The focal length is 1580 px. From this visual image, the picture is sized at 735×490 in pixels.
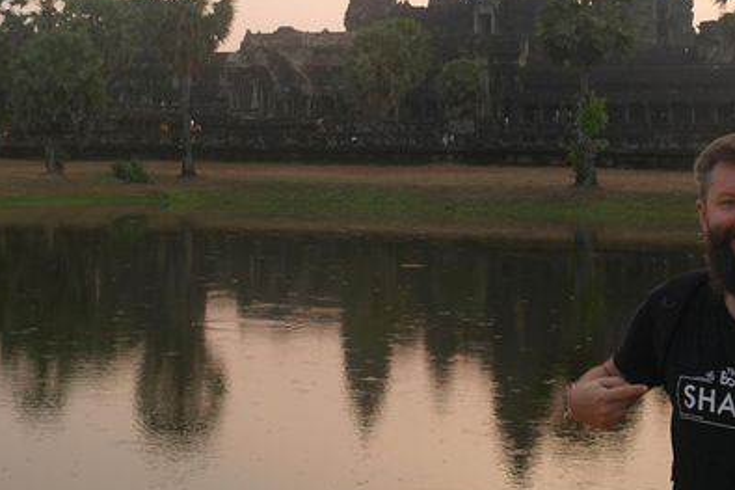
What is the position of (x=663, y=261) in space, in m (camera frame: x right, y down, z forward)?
(5.40, 0.30, 28.83)

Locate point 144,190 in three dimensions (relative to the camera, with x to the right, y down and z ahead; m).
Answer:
(-6.91, -1.67, 48.82)

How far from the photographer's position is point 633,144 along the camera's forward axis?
5980cm

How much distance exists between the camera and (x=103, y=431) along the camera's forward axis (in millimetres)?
12766

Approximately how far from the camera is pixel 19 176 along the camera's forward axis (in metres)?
50.0

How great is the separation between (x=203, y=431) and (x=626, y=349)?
8543 millimetres

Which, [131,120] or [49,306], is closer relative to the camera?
[49,306]

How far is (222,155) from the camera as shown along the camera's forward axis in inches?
2428

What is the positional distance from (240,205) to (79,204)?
184 inches

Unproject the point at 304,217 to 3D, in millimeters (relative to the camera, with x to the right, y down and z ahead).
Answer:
(-1648, -729, 41098)

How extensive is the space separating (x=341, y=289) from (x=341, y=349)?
5.85m

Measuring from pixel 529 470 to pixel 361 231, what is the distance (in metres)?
24.5

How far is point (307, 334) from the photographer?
1867cm

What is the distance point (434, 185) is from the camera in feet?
158

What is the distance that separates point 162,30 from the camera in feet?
180

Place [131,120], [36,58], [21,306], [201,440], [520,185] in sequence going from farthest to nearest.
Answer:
[131,120] → [36,58] → [520,185] → [21,306] → [201,440]

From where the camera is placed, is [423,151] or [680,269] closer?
[680,269]

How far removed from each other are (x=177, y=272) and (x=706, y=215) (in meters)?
21.6

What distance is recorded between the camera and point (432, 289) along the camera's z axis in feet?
77.5

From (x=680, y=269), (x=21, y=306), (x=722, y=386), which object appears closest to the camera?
(x=722, y=386)

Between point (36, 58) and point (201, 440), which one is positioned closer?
point (201, 440)

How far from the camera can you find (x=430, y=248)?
31.2m

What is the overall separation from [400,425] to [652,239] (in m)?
22.3
